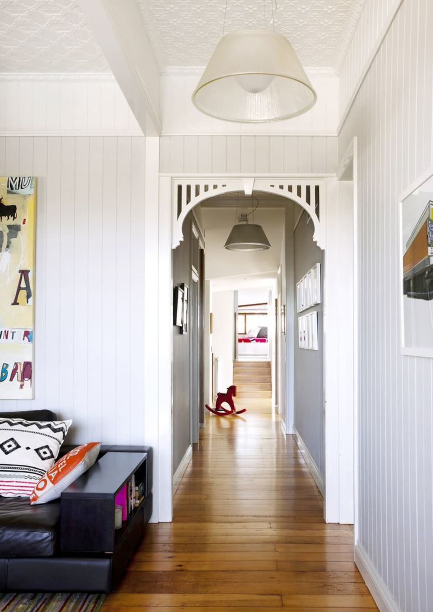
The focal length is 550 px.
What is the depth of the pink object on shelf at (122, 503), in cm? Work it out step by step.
Edge pixels: (124, 483), (124, 521)
True span ≈ 21.0 cm
Span in pixels = 521 - 483 = 38 px
Depth = focal length · true span / span in pixels = 550 · 21.0 / 38 = 303.9 cm
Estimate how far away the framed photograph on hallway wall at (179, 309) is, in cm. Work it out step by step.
Edge pixels: (178, 285), (178, 327)
True span ≈ 35.6 cm
Span in pixels = 327 - 285 = 42 px
Depth = focal length · true span / span in pixels = 550 · 35.6 / 42 = 466.2 cm
